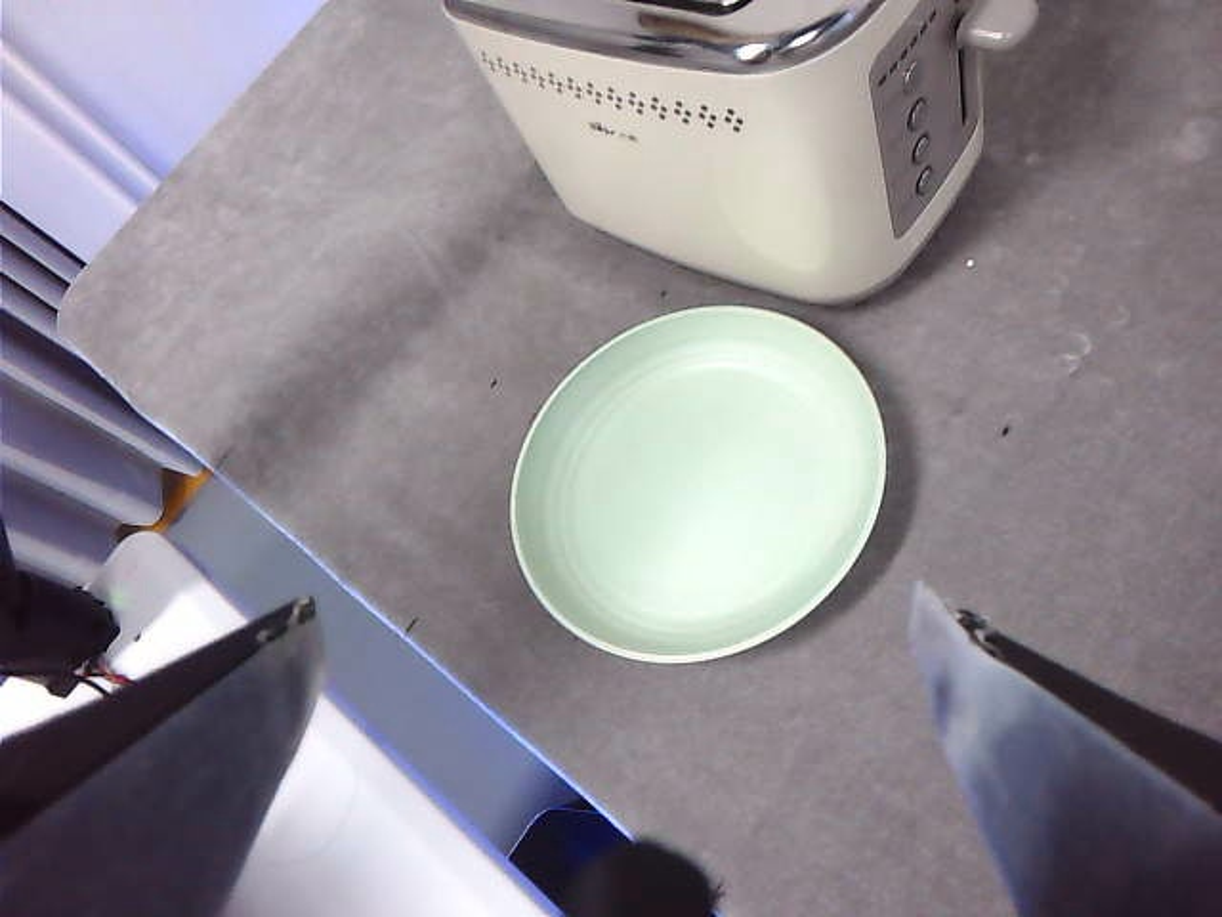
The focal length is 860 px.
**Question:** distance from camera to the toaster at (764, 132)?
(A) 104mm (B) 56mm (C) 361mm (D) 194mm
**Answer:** C

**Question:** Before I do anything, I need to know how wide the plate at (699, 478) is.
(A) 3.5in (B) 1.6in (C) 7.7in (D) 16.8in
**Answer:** C

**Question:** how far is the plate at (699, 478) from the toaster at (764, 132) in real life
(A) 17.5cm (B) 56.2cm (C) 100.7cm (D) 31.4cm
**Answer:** A

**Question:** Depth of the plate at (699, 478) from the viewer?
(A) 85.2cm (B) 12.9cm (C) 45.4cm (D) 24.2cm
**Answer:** C

